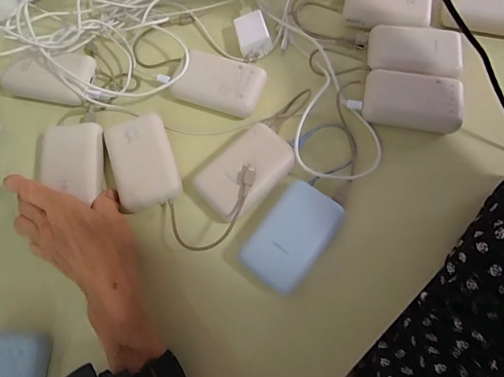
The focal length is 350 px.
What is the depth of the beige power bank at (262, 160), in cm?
36.8
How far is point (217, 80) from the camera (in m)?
0.395
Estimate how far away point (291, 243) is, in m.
0.331
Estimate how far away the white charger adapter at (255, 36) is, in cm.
43.2
